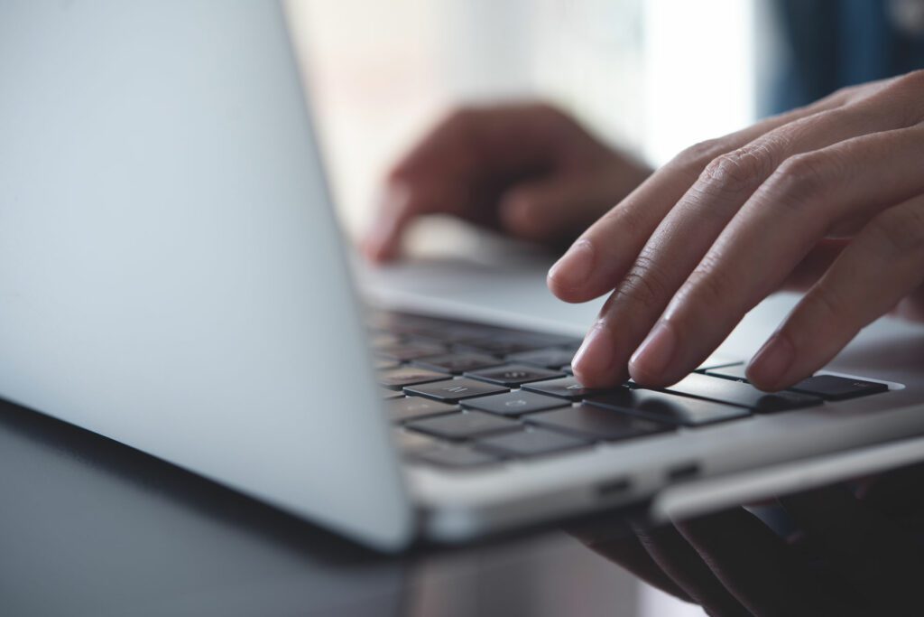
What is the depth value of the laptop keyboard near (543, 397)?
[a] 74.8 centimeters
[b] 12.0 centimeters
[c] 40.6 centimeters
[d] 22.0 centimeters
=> c
